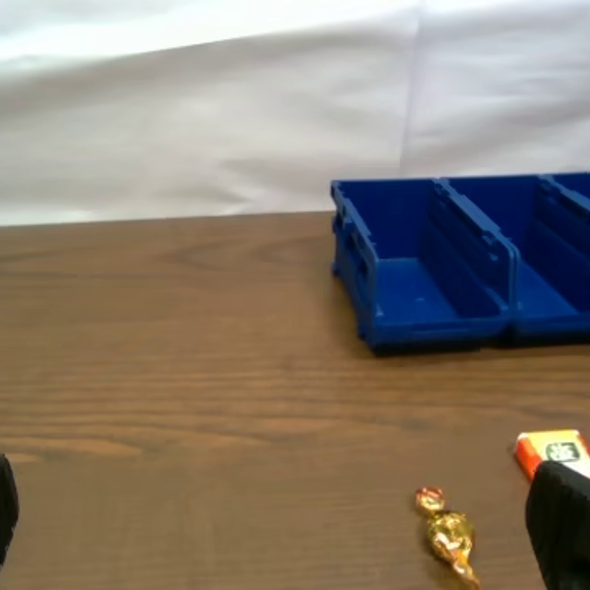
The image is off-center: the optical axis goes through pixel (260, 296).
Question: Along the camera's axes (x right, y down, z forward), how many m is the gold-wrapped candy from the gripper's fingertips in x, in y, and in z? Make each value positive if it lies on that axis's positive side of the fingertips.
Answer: [0.091, 0.079, 0.161]

